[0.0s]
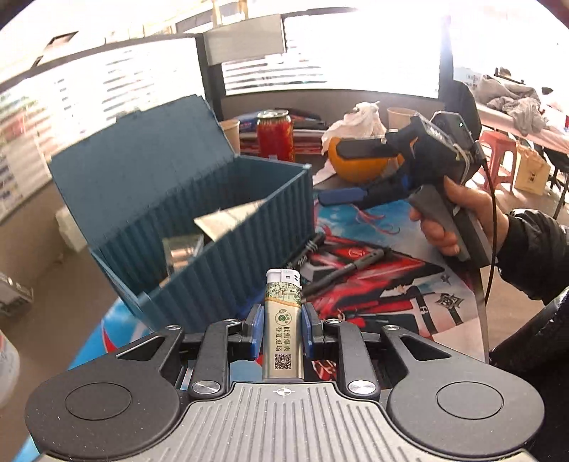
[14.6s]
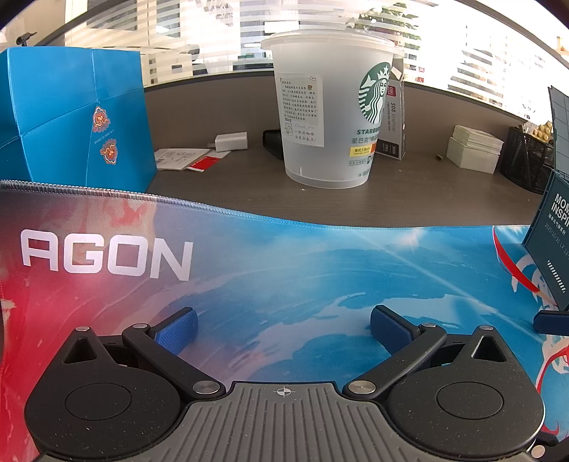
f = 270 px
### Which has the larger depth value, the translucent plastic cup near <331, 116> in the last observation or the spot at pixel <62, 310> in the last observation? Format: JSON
{"value": "translucent plastic cup near <331, 116> in the last observation"}

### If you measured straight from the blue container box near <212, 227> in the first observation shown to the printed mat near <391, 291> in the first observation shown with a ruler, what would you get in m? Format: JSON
{"value_m": 0.187}

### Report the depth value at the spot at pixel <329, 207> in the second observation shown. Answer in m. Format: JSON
{"value_m": 0.266}

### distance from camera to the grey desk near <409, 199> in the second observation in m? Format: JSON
{"value_m": 0.285}

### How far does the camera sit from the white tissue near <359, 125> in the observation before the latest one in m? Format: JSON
{"value_m": 0.358}

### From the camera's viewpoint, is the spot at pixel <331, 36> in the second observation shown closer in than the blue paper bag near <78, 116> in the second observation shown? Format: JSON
{"value": false}

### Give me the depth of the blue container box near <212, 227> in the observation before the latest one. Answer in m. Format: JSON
{"value_m": 0.242}

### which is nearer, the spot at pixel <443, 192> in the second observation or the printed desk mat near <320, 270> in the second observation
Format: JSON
{"value": "printed desk mat near <320, 270> in the second observation"}

